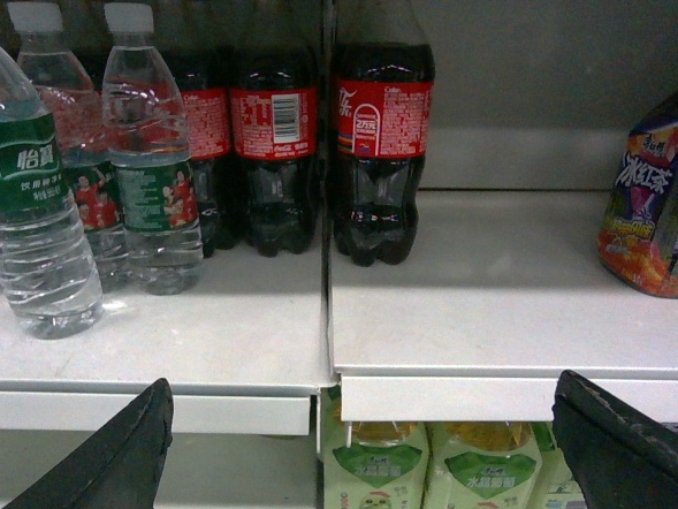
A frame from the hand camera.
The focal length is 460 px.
How far should I advance the hand so its fingertips are level with the snack bag at pixel 638,236 in cm?
28.1 cm.

How far do I shift left or right to line up with the snack bag at pixel 638,236 in cm?
Right: 25.4 cm.

